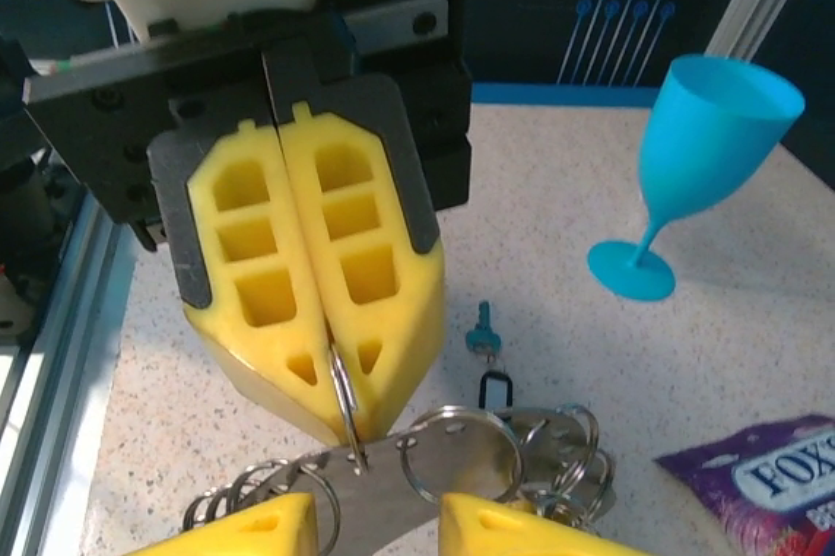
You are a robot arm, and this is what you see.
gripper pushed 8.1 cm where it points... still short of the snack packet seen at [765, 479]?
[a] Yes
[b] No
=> [a]
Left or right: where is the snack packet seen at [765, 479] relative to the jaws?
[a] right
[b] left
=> [a]
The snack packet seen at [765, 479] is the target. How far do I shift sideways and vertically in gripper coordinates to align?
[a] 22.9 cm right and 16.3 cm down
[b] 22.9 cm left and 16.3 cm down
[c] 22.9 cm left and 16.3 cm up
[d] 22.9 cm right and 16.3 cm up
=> [a]
